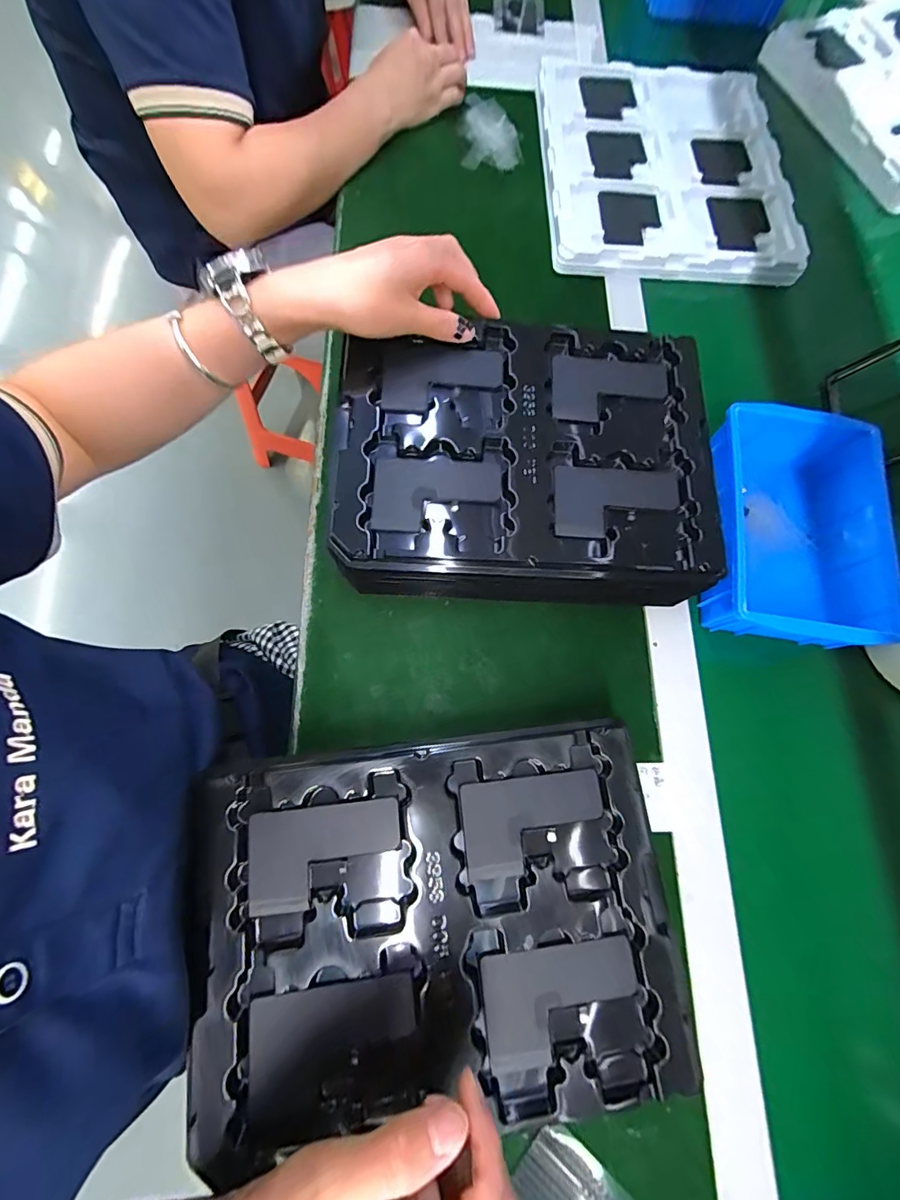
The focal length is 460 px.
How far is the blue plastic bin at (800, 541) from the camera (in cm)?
40.2
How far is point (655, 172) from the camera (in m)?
0.54
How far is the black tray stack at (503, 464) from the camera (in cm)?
38.1
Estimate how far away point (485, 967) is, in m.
0.27
